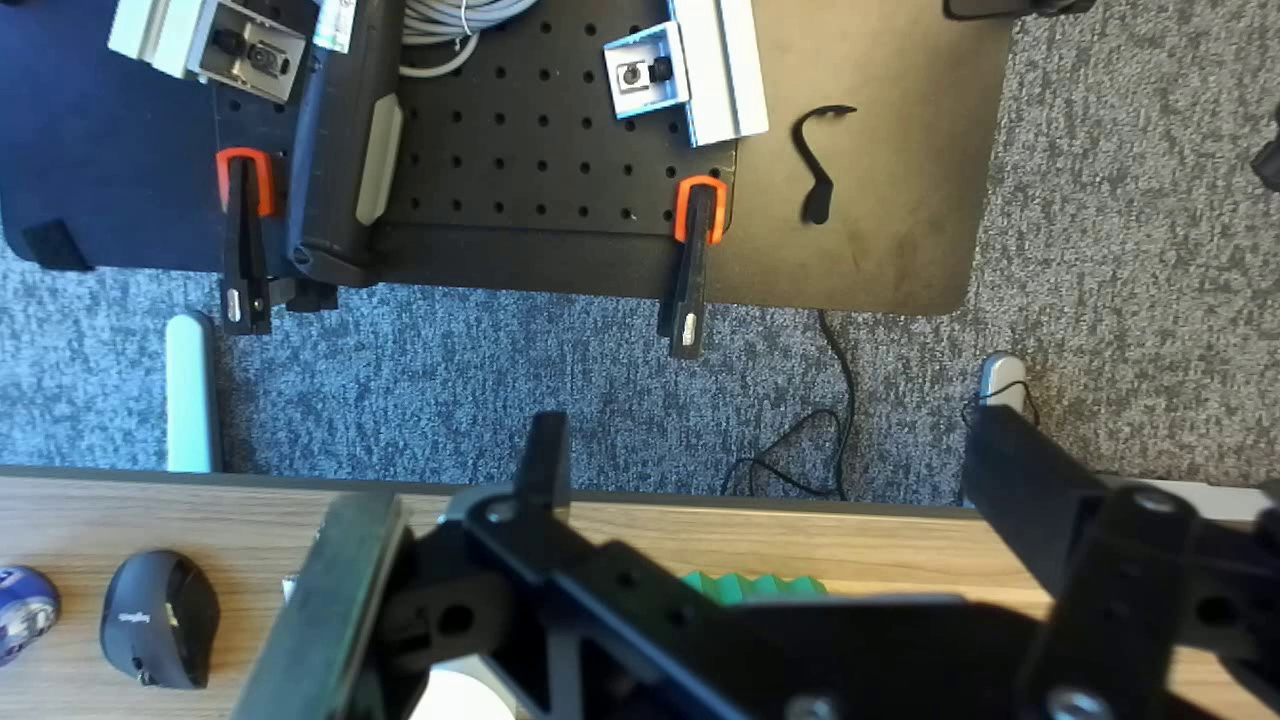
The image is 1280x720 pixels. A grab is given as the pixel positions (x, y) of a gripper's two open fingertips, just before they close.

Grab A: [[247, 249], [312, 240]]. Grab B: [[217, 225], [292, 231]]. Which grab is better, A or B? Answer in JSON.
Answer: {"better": "B", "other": "finger_hits_object"}

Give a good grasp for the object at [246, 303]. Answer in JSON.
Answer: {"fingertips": [[221, 237], [291, 244]]}

